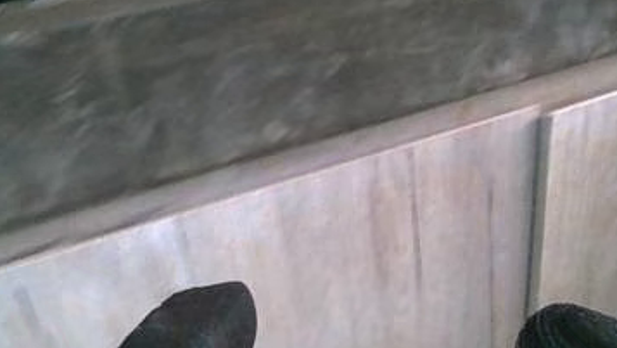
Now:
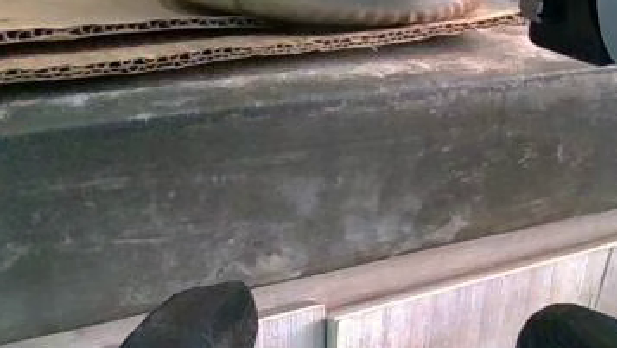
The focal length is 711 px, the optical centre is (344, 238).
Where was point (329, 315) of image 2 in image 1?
[542, 115]
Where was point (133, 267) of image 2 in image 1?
[412, 73]
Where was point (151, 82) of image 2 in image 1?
out of view
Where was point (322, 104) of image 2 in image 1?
out of view
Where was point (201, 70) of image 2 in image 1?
out of view
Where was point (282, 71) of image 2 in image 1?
out of view
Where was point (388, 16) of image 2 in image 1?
out of view
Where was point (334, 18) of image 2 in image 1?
out of view
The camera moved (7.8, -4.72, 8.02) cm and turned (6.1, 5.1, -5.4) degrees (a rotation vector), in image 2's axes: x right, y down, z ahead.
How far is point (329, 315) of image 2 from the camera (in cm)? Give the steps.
In image 1: (542, 115)
Lens distortion: small
With the camera's turn undone = (542, 115) rotated by (-6.1, -5.1, 5.4) degrees = (480, 209)
Shift in x = 480 − 329 = 151 px
Pixels from centre = 480 − 344 = 136 px
Depth = (focal length × move right − pixels from centre × move ahead) / shift = (711 × 7.8 − 136 × 8.02) / 151 = (5545.8 − 1090.72) / 151 = 4455.08 / 151 = 29.5 cm
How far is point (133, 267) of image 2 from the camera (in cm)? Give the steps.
In image 1: (412, 73)
Lens distortion: small
With the camera's turn undone = (412, 73) rotated by (-6.1, -5.1, 5.4) degrees = (359, 156)
Shift in x = 359 − 133 = 226 px
Pixels from centre = 359 − 344 = 15 px
Depth = (focal length × move right − pixels from centre × move ahead) / shift = (711 × 7.8 − 15 × 8.02) / 226 = (5545.8 − 120.3) / 226 = 5425.5 / 226 = 24.0 cm
